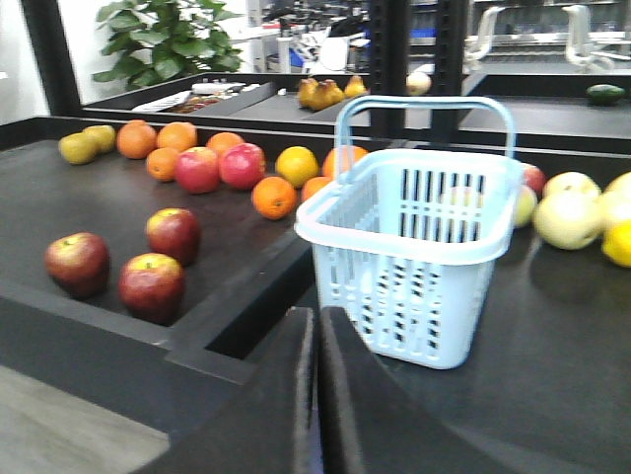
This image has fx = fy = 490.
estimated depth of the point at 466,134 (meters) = 1.05
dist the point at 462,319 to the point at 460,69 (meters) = 0.67
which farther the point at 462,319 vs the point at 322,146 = point at 322,146
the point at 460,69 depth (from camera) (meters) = 0.98
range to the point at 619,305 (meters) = 0.58
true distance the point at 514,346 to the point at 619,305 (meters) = 0.16
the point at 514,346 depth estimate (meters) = 0.52
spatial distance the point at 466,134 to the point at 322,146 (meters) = 0.31
